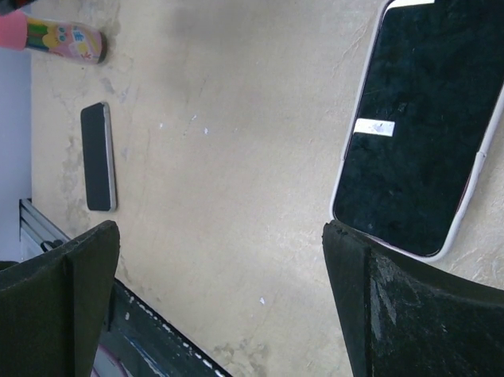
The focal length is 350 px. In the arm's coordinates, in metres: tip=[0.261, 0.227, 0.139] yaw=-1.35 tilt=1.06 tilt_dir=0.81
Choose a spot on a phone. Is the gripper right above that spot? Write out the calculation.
Phone: at (447, 51)
Going straight down, the gripper lands at: (343, 203)
Gap right in the picture ≈ 0.057 m
Gap up in the picture ≈ 0.087 m
Picture right, in the arm's axes = (cos(yaw), sin(yaw)) = (cos(-1.35), sin(-1.35)) = (0.219, -0.976)
Picture up, in the arm's axes = (-sin(yaw), cos(yaw)) = (0.976, 0.219)
Move = gap right · picture right + gap up · picture up = 0.057 · (0.219, -0.976) + 0.087 · (0.976, 0.219) = (0.097, -0.037) m
Goal = tip + move = (0.261, 0.227) + (0.097, -0.037) = (0.358, 0.190) m
Length of the move = √(0.097² + (-0.037)²) = 0.104 m
Lined up (within 0.02 m)? 0.104 ≥ 0.02, so no
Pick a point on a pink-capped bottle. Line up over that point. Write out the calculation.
Pink-capped bottle: at (70, 40)
Going straight down, the gripper lands at: (343, 203)
Gap right in the picture ≈ -0.319 m
Gap up in the picture ≈ 0.173 m
Picture right, in the arm's axes = (cos(yaw), sin(yaw)) = (cos(-1.35), sin(-1.35)) = (0.219, -0.976)
Picture up, in the arm's axes = (-sin(yaw), cos(yaw)) = (0.976, 0.219)
Move = gap right · picture right + gap up · picture up = -0.319 · (0.219, -0.976) + 0.173 · (0.976, 0.219) = (0.099, 0.349) m
Goal = tip + move = (0.261, 0.227) + (0.099, 0.349) = (0.360, 0.576) m
Length of the move = √(0.099² + 0.349²) = 0.363 m
Lined up before the move (within 0.02 m)? 0.363 ≥ 0.02, so no
